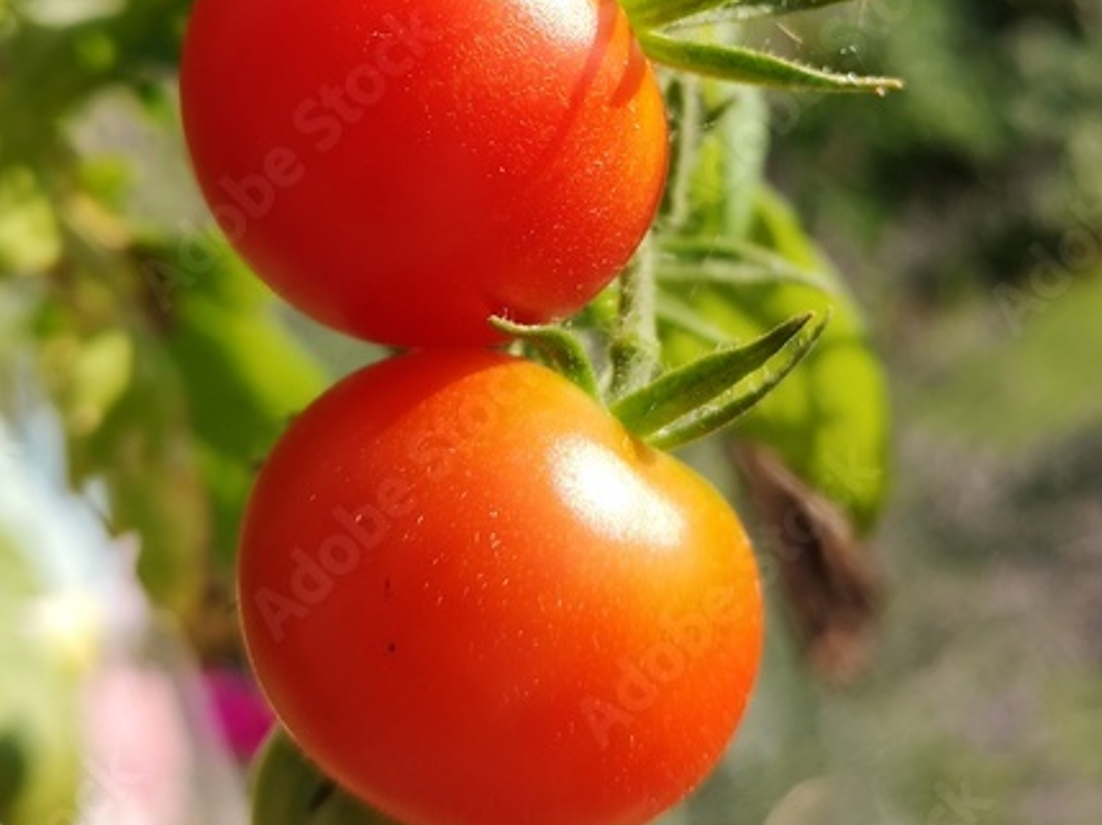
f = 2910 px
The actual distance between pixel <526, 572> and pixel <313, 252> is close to one inch.
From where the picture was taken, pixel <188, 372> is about ten inches away.
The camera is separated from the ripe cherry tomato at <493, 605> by seven inches.
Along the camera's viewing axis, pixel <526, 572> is seven inches out.
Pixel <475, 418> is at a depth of seven inches.
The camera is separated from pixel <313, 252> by seven inches.
